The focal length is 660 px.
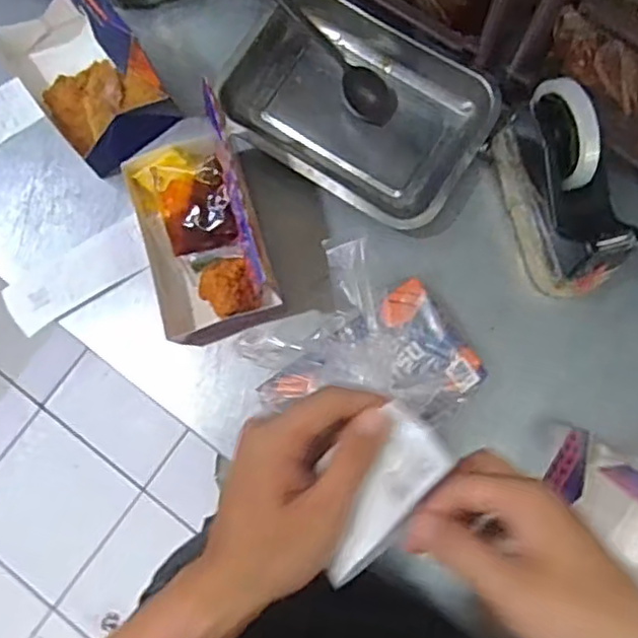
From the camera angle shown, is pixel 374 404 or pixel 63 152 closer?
pixel 374 404

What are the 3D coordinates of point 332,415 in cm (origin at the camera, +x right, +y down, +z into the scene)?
(0.8, 5.4, 37.4)

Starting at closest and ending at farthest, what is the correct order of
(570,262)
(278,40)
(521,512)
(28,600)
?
1. (521,512)
2. (570,262)
3. (278,40)
4. (28,600)

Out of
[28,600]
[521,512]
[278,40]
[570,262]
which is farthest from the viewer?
[28,600]

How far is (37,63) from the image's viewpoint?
2.264ft

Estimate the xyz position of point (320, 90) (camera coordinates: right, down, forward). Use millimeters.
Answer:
(1, -236, 663)

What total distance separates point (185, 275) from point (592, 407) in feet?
1.35

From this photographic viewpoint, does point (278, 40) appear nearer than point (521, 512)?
No

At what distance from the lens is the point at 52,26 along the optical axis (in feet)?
2.22

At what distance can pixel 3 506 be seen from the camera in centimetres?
152.8

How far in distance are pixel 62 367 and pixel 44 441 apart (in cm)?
17.0

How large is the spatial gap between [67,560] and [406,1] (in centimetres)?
139.9

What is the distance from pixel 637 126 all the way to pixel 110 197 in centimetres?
53.4

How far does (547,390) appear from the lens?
63.3 centimetres

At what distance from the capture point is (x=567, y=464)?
609 millimetres

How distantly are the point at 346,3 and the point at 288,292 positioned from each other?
0.31m

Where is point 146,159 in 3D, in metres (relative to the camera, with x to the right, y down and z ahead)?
(-0.167, -0.154, 0.629)

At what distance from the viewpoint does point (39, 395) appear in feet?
5.06

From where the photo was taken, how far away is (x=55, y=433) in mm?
1546

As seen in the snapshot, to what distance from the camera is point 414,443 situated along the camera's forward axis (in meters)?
0.39

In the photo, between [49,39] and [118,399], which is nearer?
[49,39]

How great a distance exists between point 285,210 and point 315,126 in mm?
96

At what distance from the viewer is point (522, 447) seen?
63.0 cm
